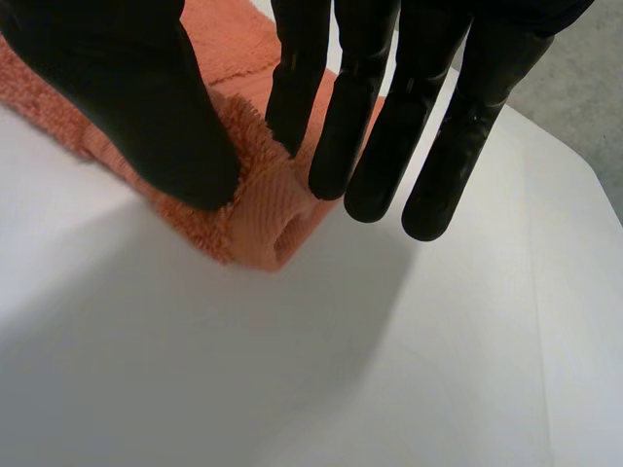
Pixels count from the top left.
lens-to-point at [553, 158] distance:
18.3 in
the point at [515, 121] camera depth:
20.2 in
the point at [616, 198] z-depth:
22.1 in
